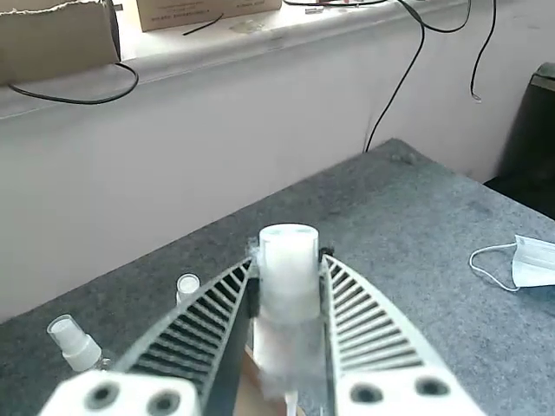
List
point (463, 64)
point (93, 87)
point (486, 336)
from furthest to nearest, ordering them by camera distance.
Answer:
point (463, 64) → point (486, 336) → point (93, 87)

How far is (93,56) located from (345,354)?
32.0cm

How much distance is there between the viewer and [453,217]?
1.918 feet

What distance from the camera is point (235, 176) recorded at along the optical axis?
562 millimetres

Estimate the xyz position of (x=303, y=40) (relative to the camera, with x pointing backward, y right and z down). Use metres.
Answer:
(-0.488, 0.033, -0.209)

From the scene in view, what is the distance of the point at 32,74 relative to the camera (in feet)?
1.003

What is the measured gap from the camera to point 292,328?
0.396 ft

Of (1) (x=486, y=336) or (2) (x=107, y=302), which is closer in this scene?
(1) (x=486, y=336)

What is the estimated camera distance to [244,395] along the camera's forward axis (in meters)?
0.383

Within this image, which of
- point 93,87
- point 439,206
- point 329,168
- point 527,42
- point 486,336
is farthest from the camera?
point 527,42

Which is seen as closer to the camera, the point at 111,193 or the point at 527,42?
the point at 111,193

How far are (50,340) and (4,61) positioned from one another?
0.297 meters

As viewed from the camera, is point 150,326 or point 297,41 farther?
point 297,41

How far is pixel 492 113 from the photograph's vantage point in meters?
0.957

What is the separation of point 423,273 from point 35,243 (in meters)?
0.460

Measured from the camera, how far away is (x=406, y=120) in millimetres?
750

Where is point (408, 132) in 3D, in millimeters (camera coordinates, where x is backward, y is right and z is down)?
(-777, 260, -151)

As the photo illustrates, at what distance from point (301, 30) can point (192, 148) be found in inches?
7.68

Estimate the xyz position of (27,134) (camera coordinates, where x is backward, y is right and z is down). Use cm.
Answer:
(-36.9, -23.5, -6.9)

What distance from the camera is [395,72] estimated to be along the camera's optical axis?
663 millimetres

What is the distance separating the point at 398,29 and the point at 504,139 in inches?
26.00

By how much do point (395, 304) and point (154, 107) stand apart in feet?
1.171

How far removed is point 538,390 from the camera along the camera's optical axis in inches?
15.13
